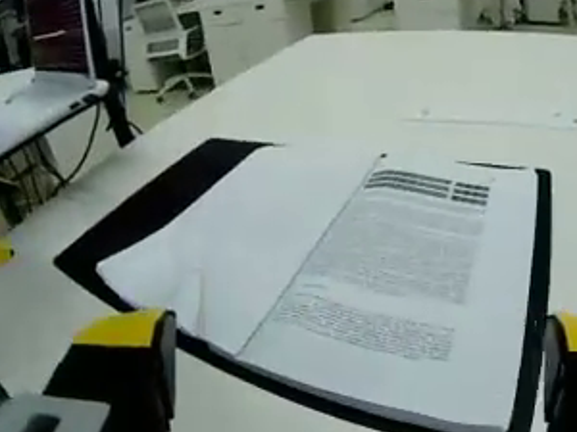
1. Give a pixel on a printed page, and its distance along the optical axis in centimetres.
column 412, row 262, 31.5 cm
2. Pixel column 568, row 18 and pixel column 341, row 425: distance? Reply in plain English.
The vector from pixel column 568, row 18 to pixel column 341, row 425 has a length of 493.9 cm.
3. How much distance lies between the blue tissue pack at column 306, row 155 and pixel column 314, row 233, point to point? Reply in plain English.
There isn't a blue tissue pack in this view.
